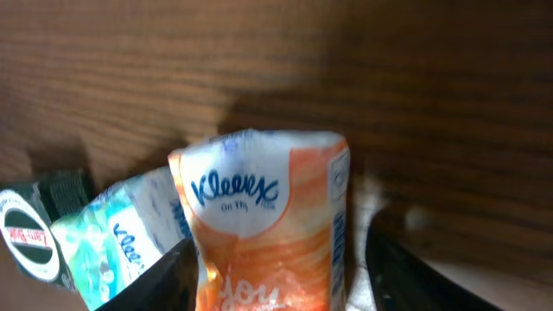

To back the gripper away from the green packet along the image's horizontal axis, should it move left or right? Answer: Right.
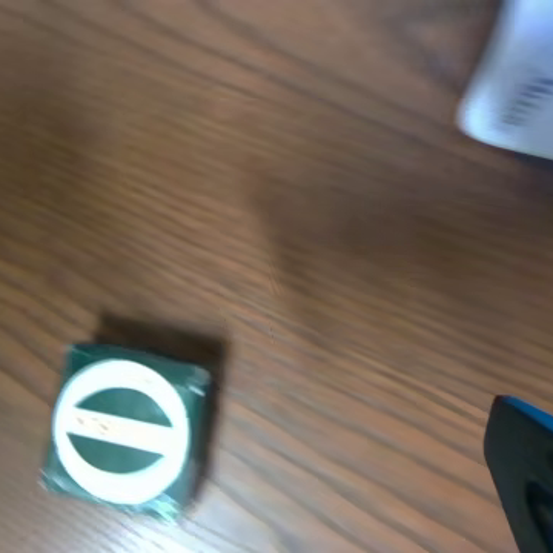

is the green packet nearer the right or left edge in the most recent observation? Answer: Left.
